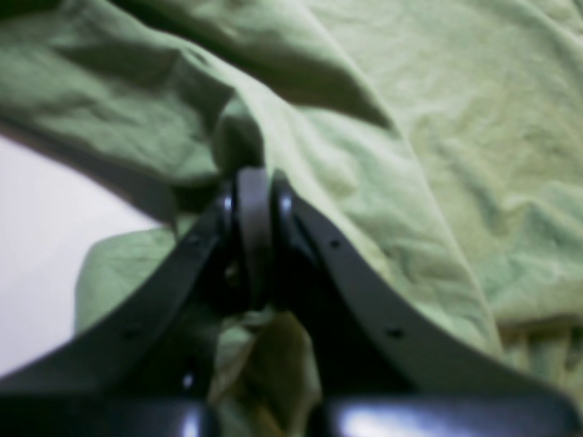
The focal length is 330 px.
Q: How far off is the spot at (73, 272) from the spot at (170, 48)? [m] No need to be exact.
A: 0.09 m.
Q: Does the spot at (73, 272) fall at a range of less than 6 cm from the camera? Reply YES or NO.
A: NO.
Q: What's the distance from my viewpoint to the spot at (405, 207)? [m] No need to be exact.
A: 0.14 m.
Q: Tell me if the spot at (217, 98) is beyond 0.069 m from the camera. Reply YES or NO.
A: YES.
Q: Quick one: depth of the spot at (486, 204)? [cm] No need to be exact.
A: 17 cm.
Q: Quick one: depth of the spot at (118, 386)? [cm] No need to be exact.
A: 4 cm.
